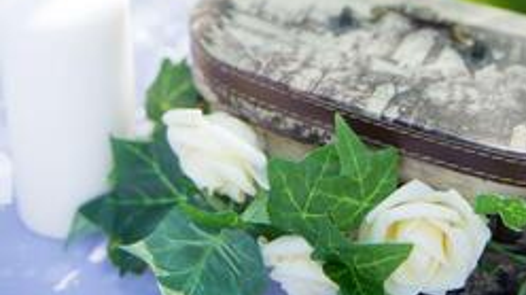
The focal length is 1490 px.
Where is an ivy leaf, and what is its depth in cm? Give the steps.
Position in the image: (202, 266)
Edges: (130, 245), (264, 289)
Apparent size = sqrt((264 - 130)**2 + (289 - 245)**2) = 141 px
Actual size ~ 8.2 cm
Distance = focal length * actual size / apparent size = 1490 * 8.2 / 141 = 86.7 cm
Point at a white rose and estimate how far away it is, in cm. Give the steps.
Position in the image: (429, 238)
Edges: (389, 198), (465, 283)
Apparent size = sqrt((465 - 389)**2 + (283 - 198)**2) = 114 px
Actual size ~ 6.5 cm
Distance = focal length * actual size / apparent size = 1490 * 6.5 / 114 = 85.0 cm
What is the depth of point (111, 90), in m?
0.935
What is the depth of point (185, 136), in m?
0.905
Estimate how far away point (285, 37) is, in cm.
96.9
